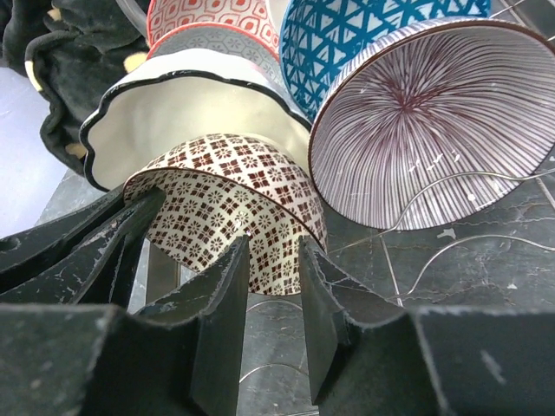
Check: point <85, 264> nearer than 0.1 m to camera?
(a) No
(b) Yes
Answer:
a
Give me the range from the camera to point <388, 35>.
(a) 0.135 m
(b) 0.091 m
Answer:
a
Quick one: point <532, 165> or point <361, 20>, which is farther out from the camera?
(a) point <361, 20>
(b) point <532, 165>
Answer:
a
